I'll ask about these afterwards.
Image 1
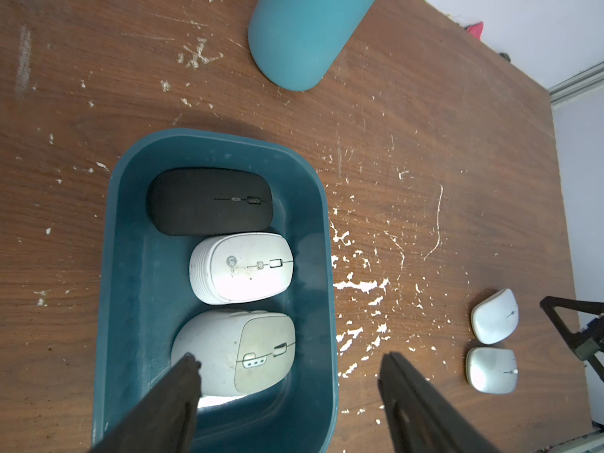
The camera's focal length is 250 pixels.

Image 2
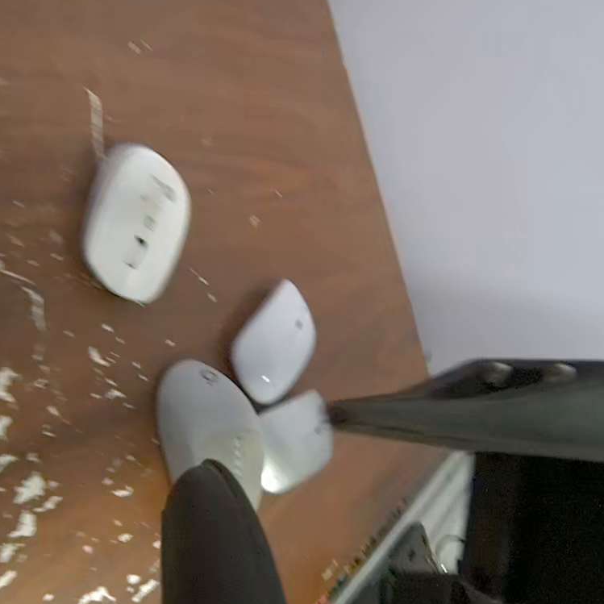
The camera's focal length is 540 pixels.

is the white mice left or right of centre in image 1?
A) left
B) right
B

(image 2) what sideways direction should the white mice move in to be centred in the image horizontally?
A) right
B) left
A

